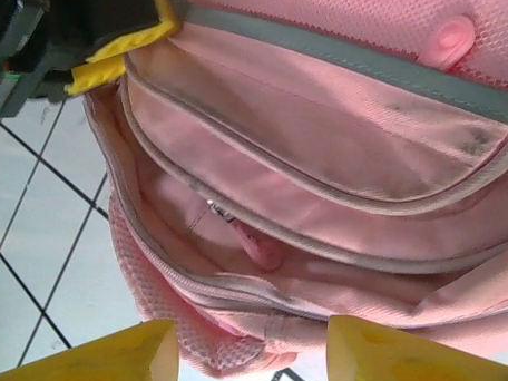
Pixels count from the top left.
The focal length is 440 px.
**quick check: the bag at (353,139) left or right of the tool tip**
That's right.

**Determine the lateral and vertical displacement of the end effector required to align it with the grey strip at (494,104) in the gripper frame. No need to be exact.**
The in-plane displacement from the gripper axis to the grey strip at (494,104) amounts to 7 cm to the right and 3 cm up.

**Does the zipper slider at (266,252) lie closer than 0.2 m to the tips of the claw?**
Yes

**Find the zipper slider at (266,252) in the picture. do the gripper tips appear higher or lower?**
In the picture, the gripper tips appear lower than the zipper slider at (266,252).

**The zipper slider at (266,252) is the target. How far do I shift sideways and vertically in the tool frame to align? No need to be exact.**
The gripper should go 1 cm to the right and 4 cm down.

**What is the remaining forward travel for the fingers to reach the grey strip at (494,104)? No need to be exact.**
6 cm more.

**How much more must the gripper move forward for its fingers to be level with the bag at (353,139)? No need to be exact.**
About 9 cm along the axis.

